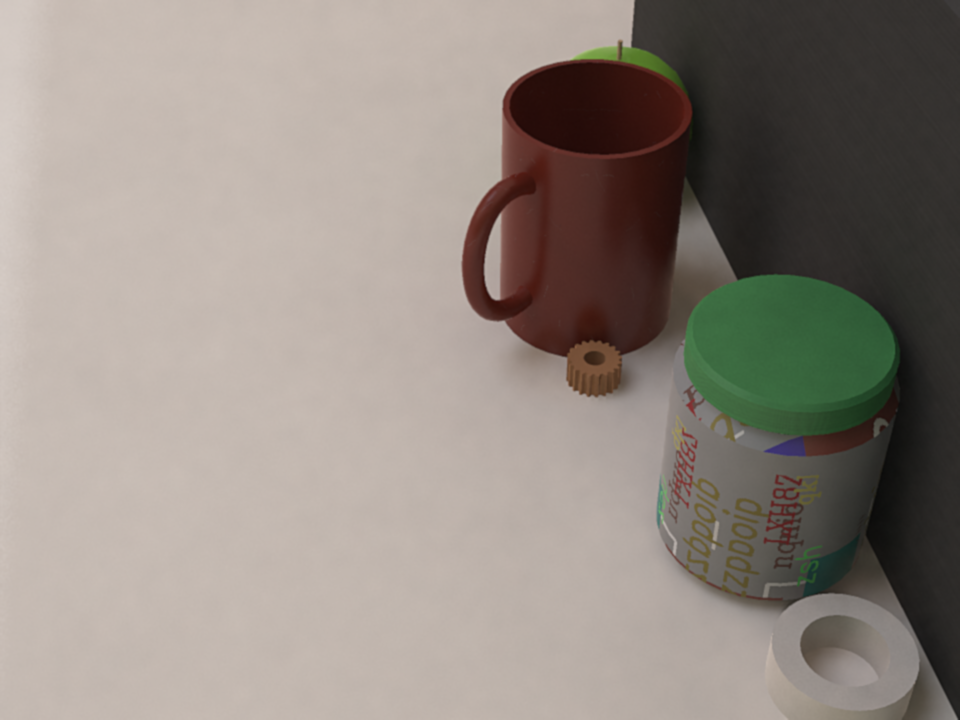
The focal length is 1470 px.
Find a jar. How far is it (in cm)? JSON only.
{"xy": [776, 435], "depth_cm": 51.4}
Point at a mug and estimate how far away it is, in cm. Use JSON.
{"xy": [584, 207], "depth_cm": 62.4}
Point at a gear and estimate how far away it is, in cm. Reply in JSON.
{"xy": [594, 368], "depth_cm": 65.5}
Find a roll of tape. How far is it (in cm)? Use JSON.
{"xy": [853, 635], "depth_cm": 54.7}
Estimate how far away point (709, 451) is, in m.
0.530
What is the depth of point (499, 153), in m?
0.809
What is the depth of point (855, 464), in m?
0.524
